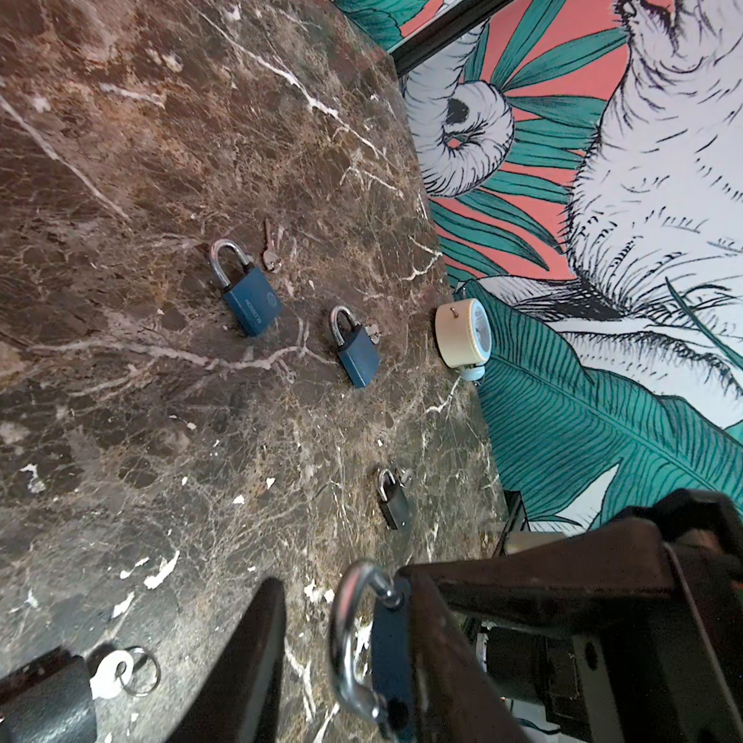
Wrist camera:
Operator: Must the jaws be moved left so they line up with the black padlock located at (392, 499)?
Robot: No.
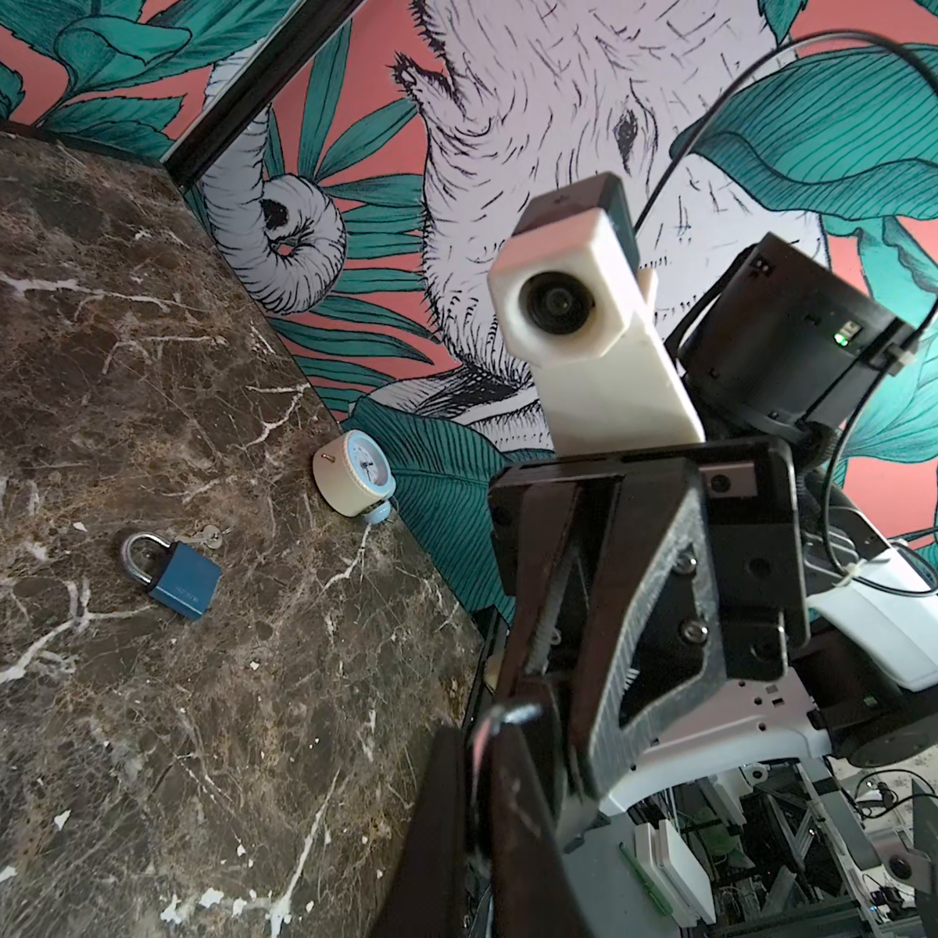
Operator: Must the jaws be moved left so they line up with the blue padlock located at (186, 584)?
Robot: Yes.
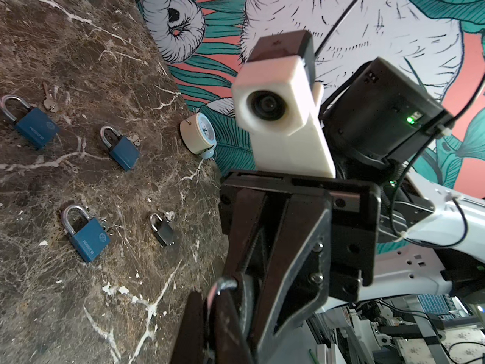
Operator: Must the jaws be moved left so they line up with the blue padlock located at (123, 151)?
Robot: Yes.
